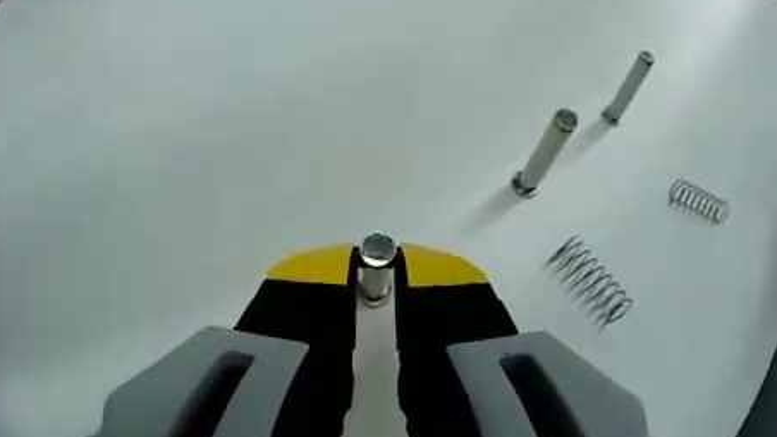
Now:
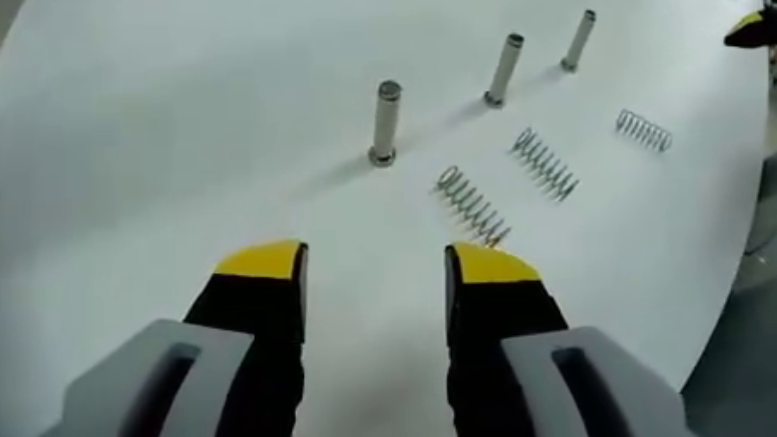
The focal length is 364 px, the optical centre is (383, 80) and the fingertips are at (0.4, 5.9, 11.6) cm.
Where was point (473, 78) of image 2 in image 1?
[489, 130]
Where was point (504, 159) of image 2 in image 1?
[537, 274]
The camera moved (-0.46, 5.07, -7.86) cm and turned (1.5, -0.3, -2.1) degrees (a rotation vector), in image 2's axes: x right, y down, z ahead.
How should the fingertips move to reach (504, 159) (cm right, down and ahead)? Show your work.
Same point in image 1: (537, 274)
Lens distortion: too large to triangulate
Depth ≈ 22.8 cm
Right of the camera ≈ 8.0 cm
Down from the camera ≈ 5.2 cm
Offset = (right, down, depth) − fingertips = (8.0, 5.2, 22.8) − (0.4, 5.9, 11.6) = (7.6, -0.7, 11.2) cm
Between the fingers? no
